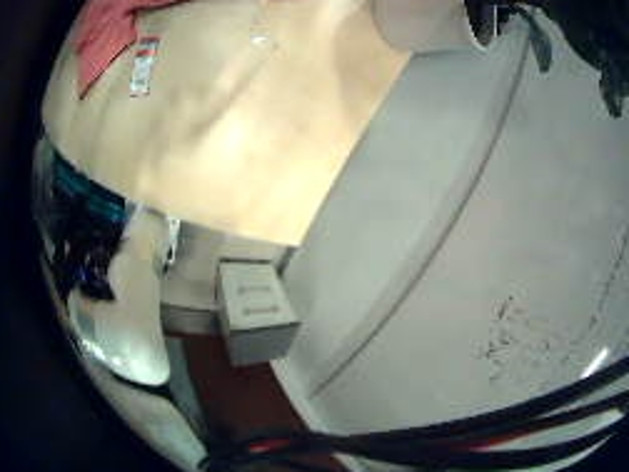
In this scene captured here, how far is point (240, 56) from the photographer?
0.210m

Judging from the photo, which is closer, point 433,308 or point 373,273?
point 433,308

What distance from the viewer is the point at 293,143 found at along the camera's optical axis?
1.110ft

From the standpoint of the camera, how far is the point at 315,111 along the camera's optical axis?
31.1 centimetres

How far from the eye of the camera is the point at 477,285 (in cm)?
47.6

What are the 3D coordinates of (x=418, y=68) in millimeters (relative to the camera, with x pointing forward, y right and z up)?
(670, 549, 948)

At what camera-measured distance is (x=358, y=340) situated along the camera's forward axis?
865 millimetres

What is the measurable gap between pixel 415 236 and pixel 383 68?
60.7 centimetres

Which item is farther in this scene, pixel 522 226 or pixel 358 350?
pixel 358 350

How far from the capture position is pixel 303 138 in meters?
0.339

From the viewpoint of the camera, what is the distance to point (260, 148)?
0.322 m

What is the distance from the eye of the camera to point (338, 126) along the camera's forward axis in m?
0.346

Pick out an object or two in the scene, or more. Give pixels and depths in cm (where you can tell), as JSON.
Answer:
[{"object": "cylinder", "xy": [435, 8]}, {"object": "white box", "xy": [260, 308], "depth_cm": 108.4}]

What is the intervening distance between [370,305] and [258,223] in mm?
644

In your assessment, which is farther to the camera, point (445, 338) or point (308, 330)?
point (308, 330)

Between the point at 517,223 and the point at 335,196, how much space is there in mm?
908

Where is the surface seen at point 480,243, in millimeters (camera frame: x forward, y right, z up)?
(474, 537, -61)

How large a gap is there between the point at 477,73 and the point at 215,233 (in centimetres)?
167.4
